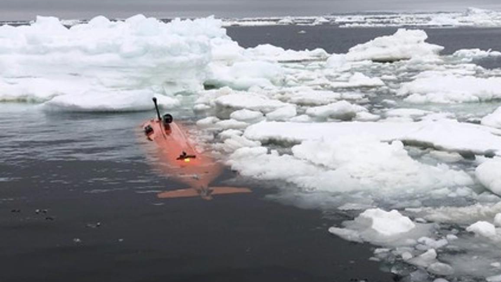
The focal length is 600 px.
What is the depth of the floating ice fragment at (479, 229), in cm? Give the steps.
Edges: (466, 227), (496, 234)
Real size ≈ 38.3 cm
Size in the image = √((496 - 466)² + (234 - 227)²) = 31 px
Distance = focal length · real size / size in the image = 600 · 38.3 / 31 = 741.3 cm
